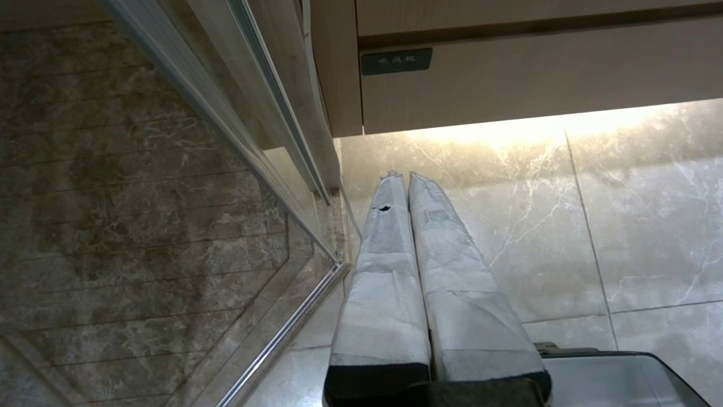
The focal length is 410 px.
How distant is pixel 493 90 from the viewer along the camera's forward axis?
64.9 cm

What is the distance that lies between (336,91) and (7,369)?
86.9cm

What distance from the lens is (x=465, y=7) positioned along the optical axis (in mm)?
458

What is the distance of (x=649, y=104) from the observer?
727 mm

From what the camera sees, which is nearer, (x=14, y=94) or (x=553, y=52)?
(x=553, y=52)

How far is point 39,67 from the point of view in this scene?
1.01m

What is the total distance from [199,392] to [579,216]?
2.921ft

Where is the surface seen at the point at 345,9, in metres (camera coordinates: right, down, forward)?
(-0.018, -0.209, 0.442)

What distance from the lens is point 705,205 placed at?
2.965 ft

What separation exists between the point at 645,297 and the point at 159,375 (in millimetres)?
1027

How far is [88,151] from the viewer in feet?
3.12

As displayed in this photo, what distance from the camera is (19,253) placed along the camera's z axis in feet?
2.93

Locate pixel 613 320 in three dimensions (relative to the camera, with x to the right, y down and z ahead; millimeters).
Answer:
(535, 249, 844)

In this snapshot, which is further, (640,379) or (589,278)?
(589,278)

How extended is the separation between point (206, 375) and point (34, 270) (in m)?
0.45

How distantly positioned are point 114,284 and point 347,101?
0.64 meters

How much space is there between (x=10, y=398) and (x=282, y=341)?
0.54m

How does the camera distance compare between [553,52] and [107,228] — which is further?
[107,228]

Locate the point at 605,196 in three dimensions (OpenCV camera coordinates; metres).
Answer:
(0.555, -0.015, 0.914)

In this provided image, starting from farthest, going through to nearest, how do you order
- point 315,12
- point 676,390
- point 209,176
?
point 209,176, point 676,390, point 315,12

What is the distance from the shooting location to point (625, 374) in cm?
61.1

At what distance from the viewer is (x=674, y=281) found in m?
0.86

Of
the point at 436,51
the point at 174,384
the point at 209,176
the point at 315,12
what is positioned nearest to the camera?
the point at 315,12
